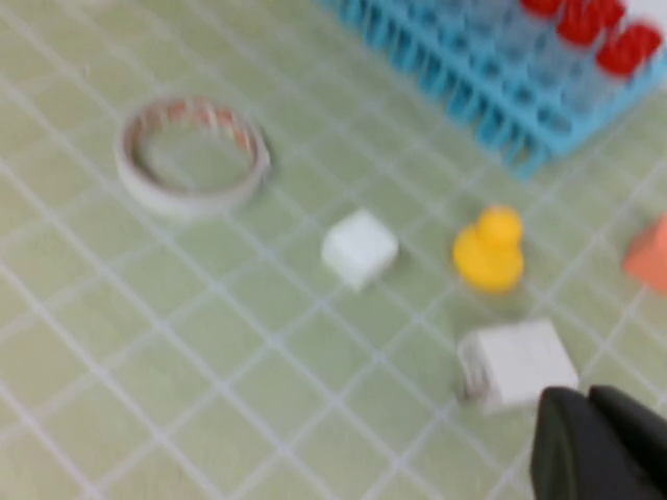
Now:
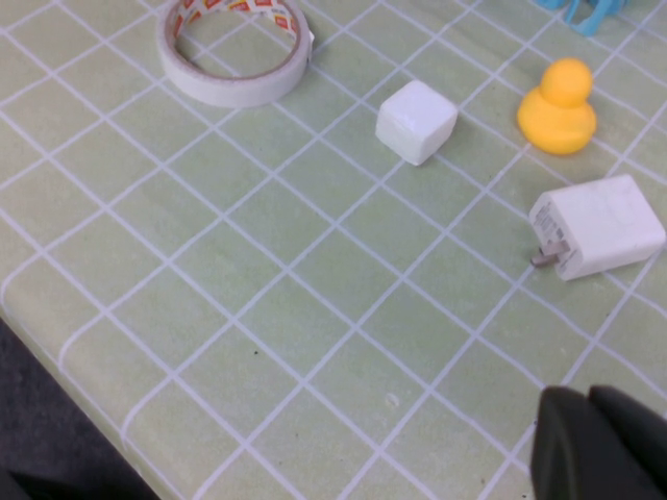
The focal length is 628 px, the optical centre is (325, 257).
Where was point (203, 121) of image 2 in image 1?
[153, 228]
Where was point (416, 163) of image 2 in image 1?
[357, 288]
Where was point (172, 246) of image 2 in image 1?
[105, 353]
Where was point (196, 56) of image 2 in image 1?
[153, 164]
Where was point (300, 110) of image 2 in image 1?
[250, 224]
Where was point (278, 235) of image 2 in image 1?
[216, 349]
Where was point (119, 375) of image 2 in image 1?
[34, 489]
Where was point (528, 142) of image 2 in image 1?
[461, 275]
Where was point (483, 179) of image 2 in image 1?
[417, 307]
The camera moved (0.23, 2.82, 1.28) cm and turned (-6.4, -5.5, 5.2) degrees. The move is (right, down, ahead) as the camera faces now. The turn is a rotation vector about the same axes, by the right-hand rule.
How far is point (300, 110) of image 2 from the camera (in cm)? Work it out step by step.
Same point in image 1: (250, 224)
Lens distortion: small
Without the rotation = (250, 224) rotated by (6.4, 5.5, -5.2) degrees = (304, 158)
Shift in y = 158 - 110 = 48 px
Pixels from centre = 158 - 257 = -99 px
Depth = (focal length * move down - pixels from centre * move ahead) / shift = (628 * 2.82 - (-99) * 1.28) / 48 = (1770.96 - (-126.72)) / 48 = 1897.68 / 48 = 39.5 cm
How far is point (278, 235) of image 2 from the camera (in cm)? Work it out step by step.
Same point in image 1: (216, 349)
Lens distortion: small
Without the rotation = (216, 349) rotated by (6.4, 5.5, -5.2) degrees = (283, 284)
Shift in y = 284 - 235 = 49 px
Pixels from centre = 284 - 257 = 27 px
Depth = (focal length * move down - pixels from centre * move ahead) / shift = (628 * 2.82 - 27 * 1.28) / 49 = (1770.96 - 34.56) / 49 = 1736.4 / 49 = 35.4 cm
